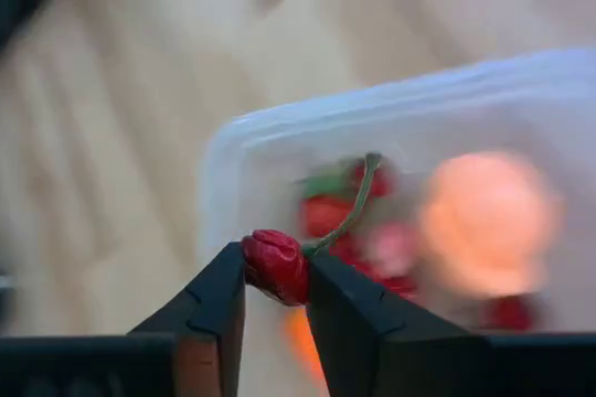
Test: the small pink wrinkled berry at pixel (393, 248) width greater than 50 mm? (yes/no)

no

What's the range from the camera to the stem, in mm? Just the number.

215

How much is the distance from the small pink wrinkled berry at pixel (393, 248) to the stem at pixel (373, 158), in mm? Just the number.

56

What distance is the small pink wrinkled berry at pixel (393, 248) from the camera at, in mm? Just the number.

193

